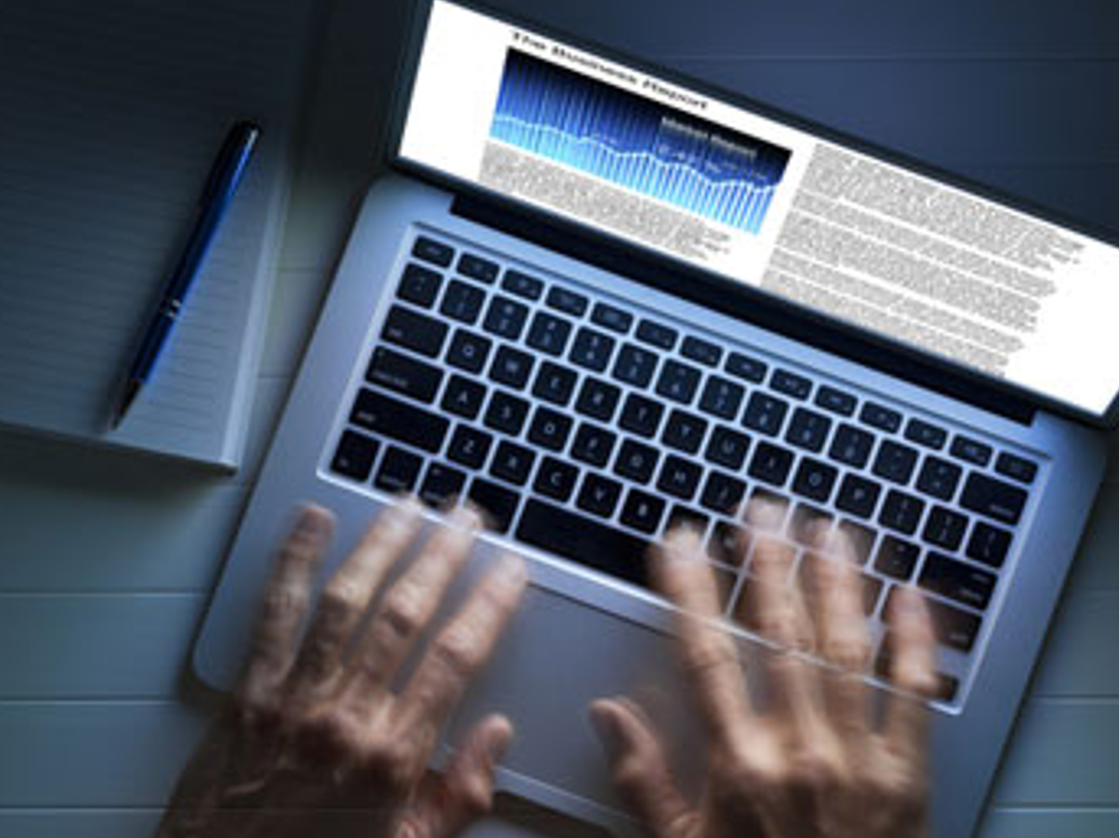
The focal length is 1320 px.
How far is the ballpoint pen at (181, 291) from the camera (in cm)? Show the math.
Edges: (249, 120), (115, 430)
Actual size across the view ~ 20.0 cm
Apparent size = sqrt((249 - 115)**2 + (430 - 120)**2) = 338 px
Distance from the camera = focal length * actual size / apparent size = 1320 * 20.0 / 338 = 78.1 cm
